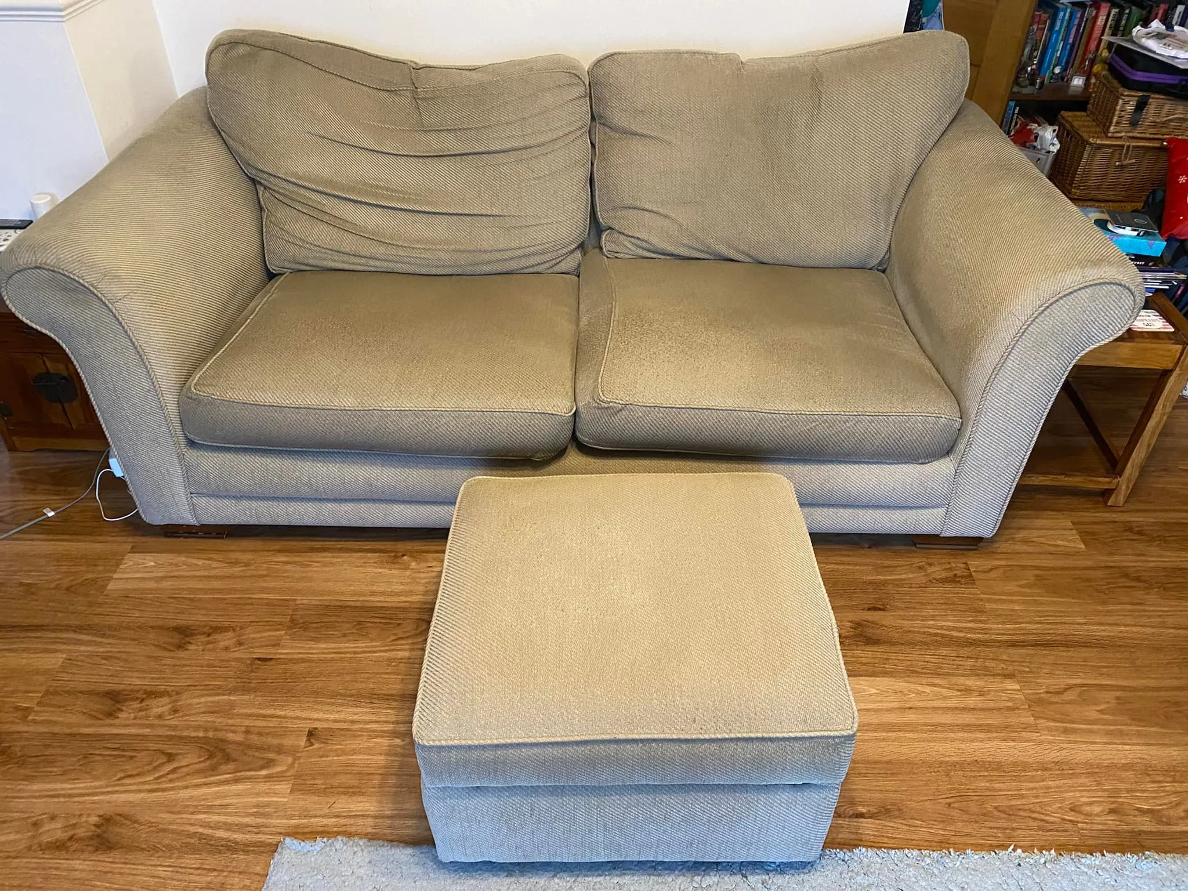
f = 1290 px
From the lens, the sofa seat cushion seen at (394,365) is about 246 centimetres away.
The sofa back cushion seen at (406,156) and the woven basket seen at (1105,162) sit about 170 centimetres from each other.
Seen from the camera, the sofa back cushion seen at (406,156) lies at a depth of 273 centimetres.
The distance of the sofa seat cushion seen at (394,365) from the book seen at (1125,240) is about 163 centimetres.
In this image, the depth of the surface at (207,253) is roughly 257 centimetres.
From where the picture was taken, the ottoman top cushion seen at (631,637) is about 200 centimetres away.
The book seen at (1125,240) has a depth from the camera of 285 centimetres.
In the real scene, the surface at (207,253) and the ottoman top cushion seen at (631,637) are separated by 122 centimetres, point to point.
